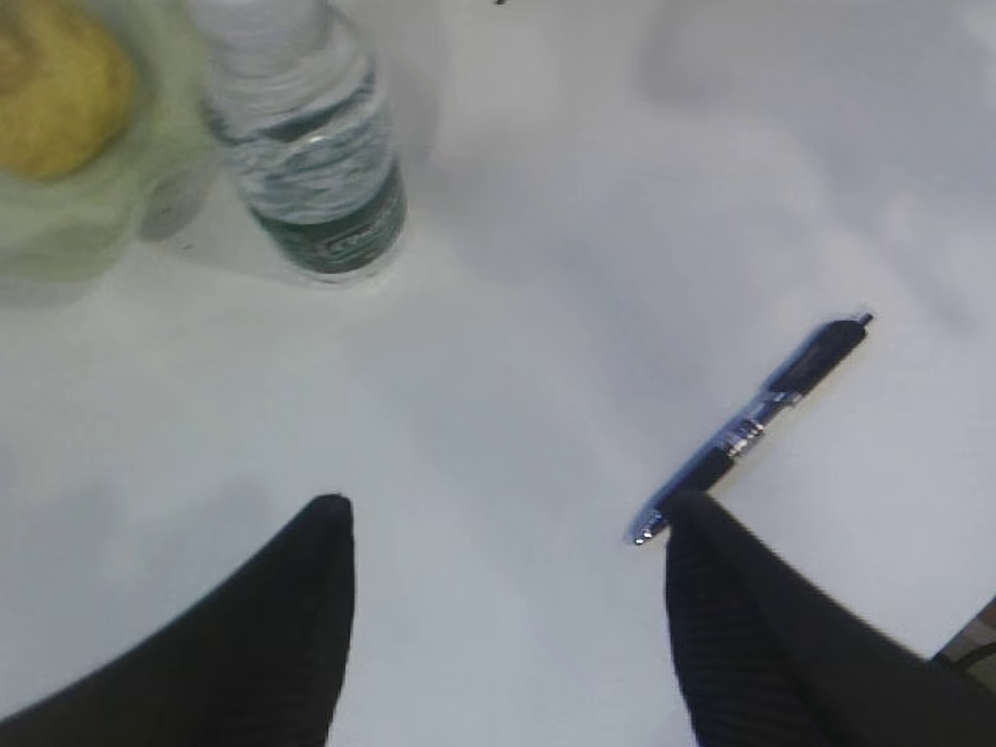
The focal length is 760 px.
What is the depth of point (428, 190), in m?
0.35
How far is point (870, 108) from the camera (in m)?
0.37
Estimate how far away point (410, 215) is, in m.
0.35
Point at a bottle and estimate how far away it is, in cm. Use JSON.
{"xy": [296, 112], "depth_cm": 22.4}
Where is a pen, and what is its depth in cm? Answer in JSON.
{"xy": [842, 335], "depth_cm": 33.9}
